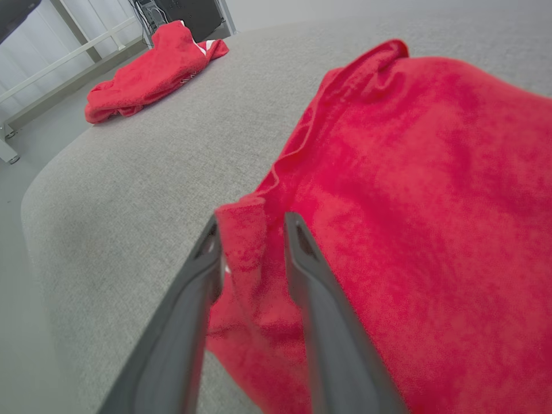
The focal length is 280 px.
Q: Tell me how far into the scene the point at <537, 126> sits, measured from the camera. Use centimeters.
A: Around 8.8 cm
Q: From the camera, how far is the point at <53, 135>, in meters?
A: Around 1.925 m
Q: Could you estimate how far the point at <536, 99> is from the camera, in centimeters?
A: Around 9.3 cm
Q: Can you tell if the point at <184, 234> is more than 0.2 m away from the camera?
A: No
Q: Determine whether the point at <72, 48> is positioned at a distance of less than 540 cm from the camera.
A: Yes
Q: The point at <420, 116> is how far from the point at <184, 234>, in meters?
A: Around 0.140 m
